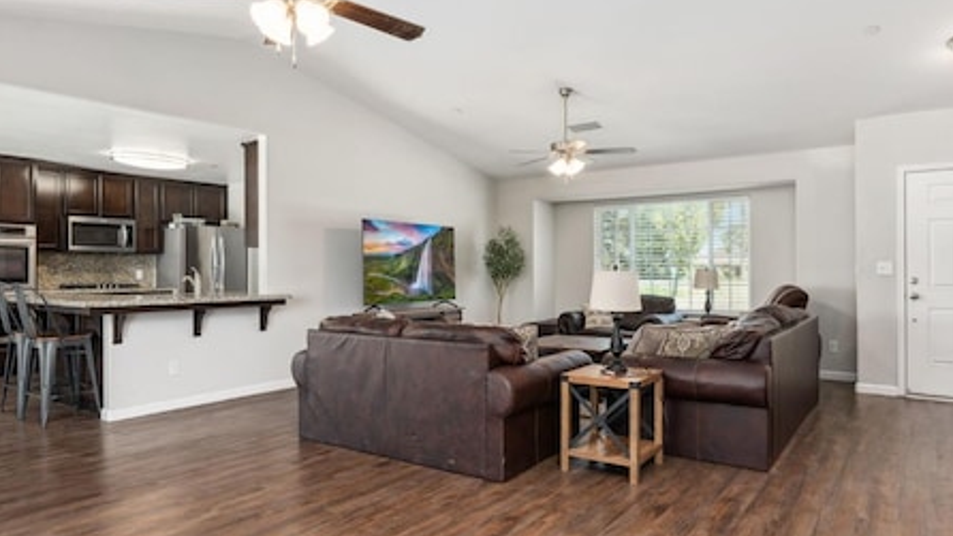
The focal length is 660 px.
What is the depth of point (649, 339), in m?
4.316
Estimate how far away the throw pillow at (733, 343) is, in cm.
394.5
